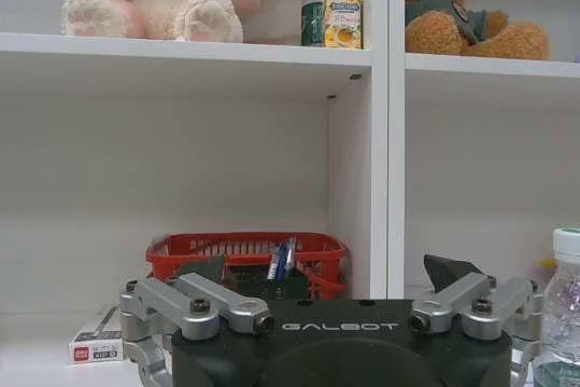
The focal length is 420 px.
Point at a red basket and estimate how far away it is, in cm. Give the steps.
Location: (321, 253)
Opposite edges: (149, 246), (339, 268)
Size in the image = √((339 - 149)² + (268 - 246)²) = 191 px
Real size ≈ 24.3 cm
Distance from the camera = focal length × real size / size in the image = 420 × 24.3 / 191 = 53.4 cm
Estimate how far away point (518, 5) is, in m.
0.741
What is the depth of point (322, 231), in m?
0.687
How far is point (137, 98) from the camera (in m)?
0.645
